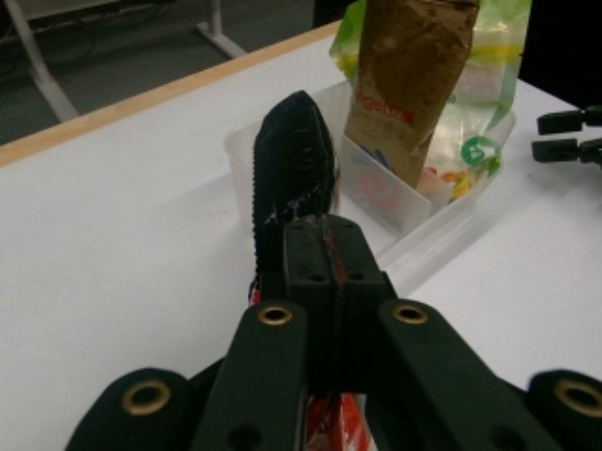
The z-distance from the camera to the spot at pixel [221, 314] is 32cm.
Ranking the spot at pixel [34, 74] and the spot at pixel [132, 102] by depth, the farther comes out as the spot at pixel [34, 74].
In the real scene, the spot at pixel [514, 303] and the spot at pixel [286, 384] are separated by 35cm, point to point.
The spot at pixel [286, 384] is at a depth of 6cm.
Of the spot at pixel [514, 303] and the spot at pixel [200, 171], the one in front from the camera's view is the spot at pixel [514, 303].
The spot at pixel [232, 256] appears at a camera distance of 35cm.
